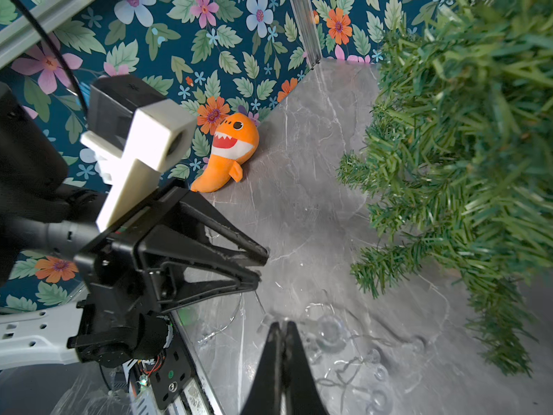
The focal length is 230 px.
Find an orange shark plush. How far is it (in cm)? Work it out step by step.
Location: (235, 137)
Edges: (212, 191), (246, 116)
Apparent span = √((246 - 212)² + (191 - 116)²) = 82 px
Actual span ≈ 18.8 cm
Depth = focal length × actual span / apparent span = 230 × 18.8 / 82 = 52.7 cm
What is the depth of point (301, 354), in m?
0.076
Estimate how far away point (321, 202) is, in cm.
45.6
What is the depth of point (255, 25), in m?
0.622
